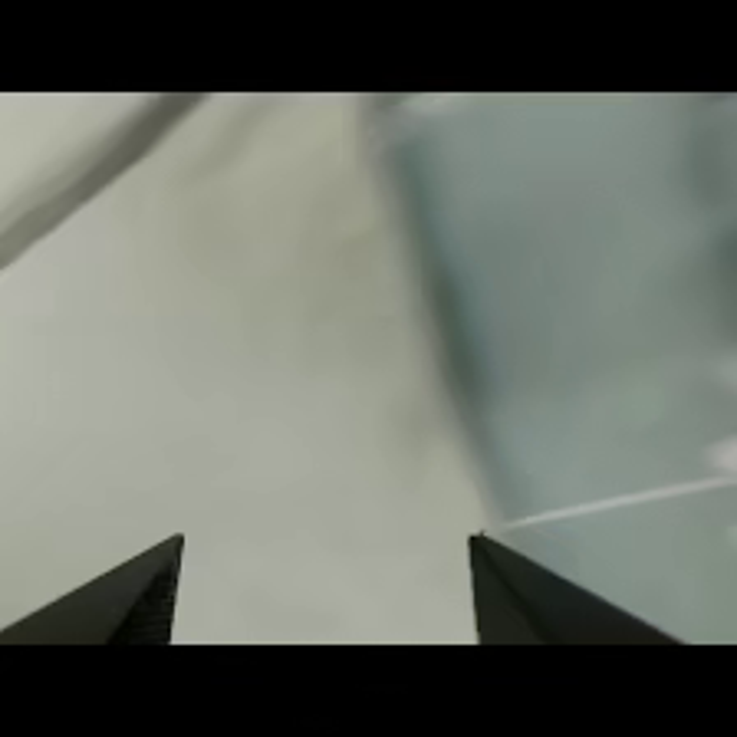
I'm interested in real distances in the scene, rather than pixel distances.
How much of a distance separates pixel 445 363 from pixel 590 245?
2.10 inches

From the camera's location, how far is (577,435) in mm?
213

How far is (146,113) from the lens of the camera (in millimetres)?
259

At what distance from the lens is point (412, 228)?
22.1 cm

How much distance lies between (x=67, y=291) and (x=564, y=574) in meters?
0.21

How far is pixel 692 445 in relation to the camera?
0.20 m

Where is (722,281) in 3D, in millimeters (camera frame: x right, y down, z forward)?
(97, -31, 184)

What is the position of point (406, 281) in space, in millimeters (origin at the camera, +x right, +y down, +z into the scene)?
(26, -39, 227)

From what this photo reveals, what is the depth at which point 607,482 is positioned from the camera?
213 mm

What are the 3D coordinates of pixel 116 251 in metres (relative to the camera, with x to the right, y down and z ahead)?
(-0.077, -0.060, 0.285)

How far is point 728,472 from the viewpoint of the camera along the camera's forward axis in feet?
0.65

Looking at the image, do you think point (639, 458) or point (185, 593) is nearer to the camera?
point (639, 458)

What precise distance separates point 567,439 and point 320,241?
9.7 cm

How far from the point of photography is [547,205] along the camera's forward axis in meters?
0.20

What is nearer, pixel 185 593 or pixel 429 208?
pixel 429 208

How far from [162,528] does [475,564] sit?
6.63 inches

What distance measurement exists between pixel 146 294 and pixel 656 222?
0.18 m

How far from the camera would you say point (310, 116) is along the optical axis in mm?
228

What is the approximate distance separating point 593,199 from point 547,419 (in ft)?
0.20

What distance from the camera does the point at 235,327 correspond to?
0.27 meters
